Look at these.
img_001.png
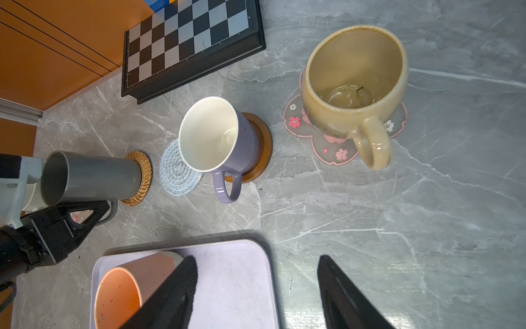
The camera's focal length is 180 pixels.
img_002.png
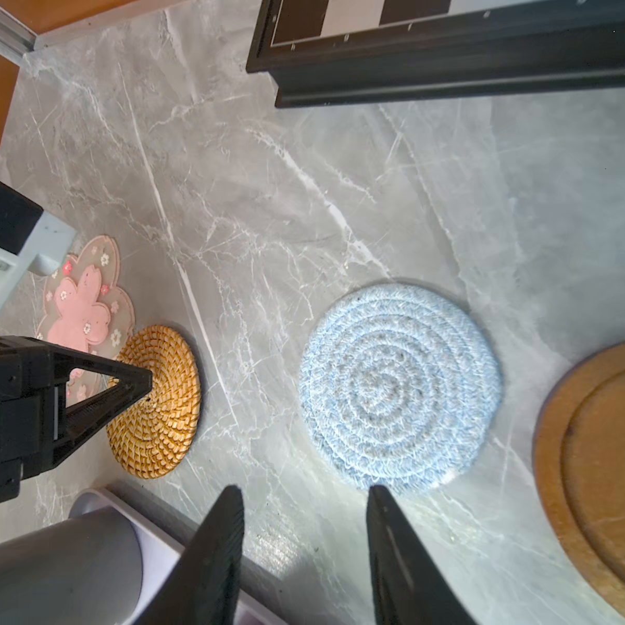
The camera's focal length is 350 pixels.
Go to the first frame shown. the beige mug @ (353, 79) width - 9.0 cm
